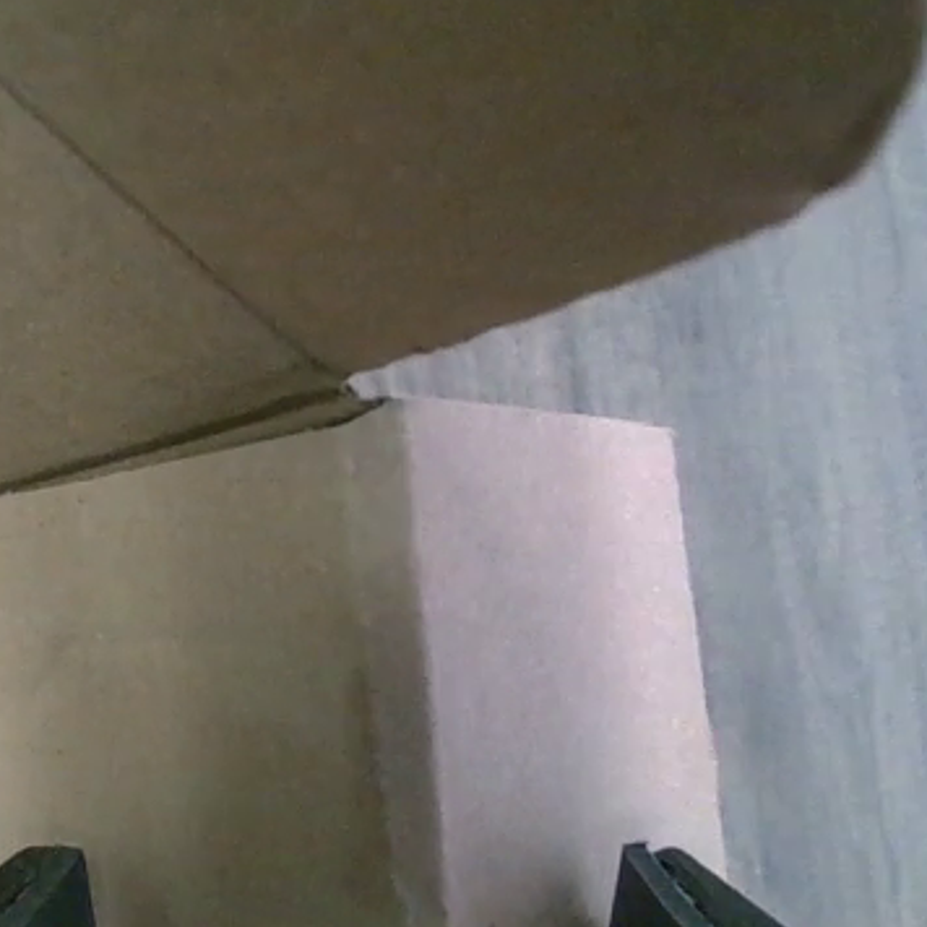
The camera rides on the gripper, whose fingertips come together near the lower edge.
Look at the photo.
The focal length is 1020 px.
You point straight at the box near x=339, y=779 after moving 0 cm left and 2 cm up.
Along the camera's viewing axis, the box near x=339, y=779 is 8 cm out.
